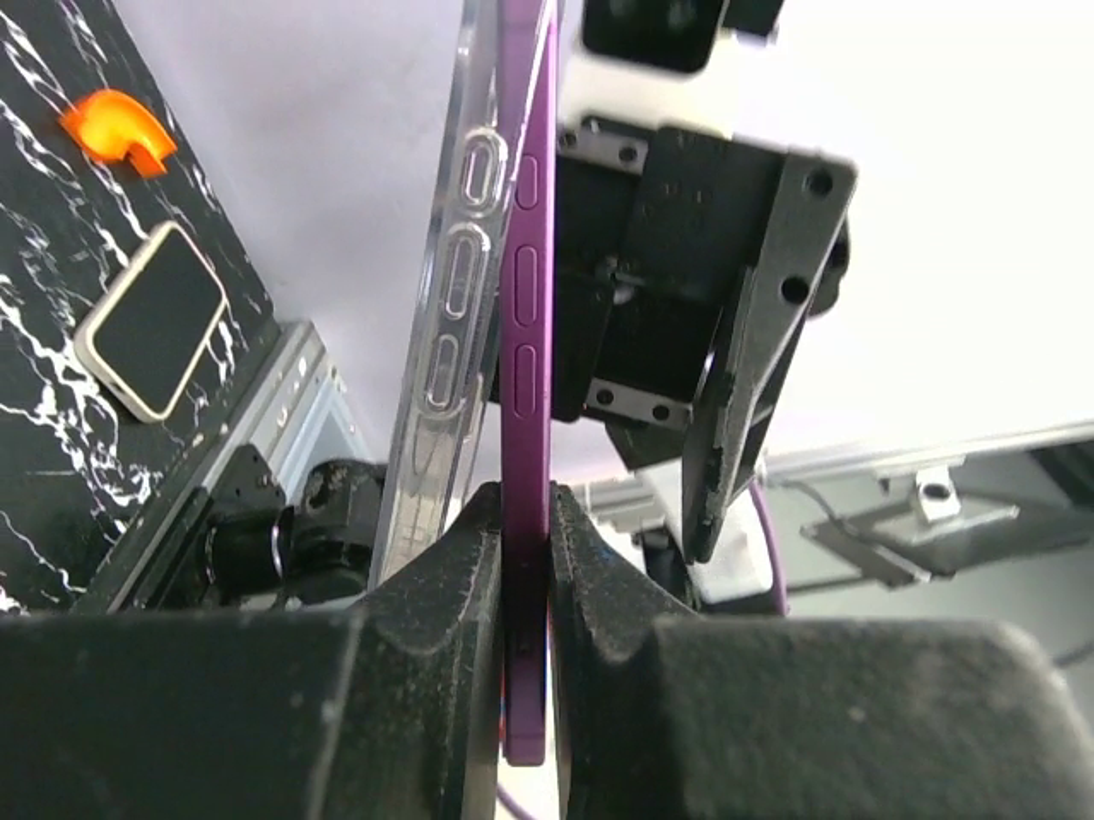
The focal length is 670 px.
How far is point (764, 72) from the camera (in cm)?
53.1
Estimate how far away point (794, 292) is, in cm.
18.9
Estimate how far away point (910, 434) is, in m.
0.758
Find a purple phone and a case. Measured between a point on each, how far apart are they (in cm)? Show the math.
Purple phone: pixel (530, 240), depth ≈ 10.6 cm
Case: pixel (499, 46), depth ≈ 9.7 cm
Gap across the image ≈ 2.6 cm
Depth gap = 10.6 − 9.7 = 0.9 cm
Total distance = √(gap across the image² + depth gap²) = √(2.6² + 0.9²) = 2.8 cm
